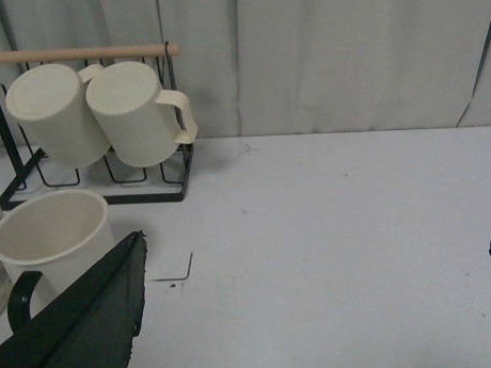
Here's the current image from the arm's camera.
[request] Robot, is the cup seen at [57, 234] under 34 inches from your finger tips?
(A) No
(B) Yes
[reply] B
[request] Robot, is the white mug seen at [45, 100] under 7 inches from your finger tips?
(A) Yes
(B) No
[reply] B
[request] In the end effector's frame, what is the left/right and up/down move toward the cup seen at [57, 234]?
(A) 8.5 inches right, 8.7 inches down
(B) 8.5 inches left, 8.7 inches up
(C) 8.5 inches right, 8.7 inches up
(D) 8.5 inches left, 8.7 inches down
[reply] D
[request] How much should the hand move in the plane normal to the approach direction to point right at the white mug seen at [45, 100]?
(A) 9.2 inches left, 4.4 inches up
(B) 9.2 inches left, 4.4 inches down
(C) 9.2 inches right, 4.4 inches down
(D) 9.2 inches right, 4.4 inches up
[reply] B
